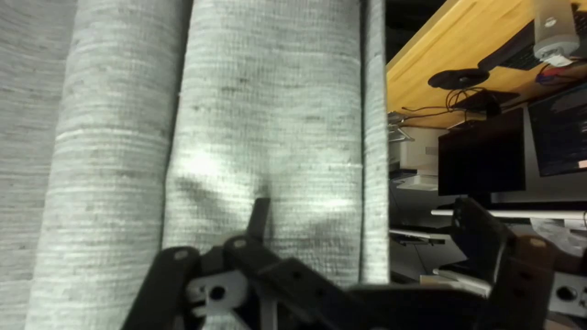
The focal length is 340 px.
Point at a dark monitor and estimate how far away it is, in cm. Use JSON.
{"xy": [482, 167], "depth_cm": 165.8}
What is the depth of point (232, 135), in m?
0.168
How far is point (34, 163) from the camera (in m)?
0.230
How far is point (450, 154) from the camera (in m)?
1.893
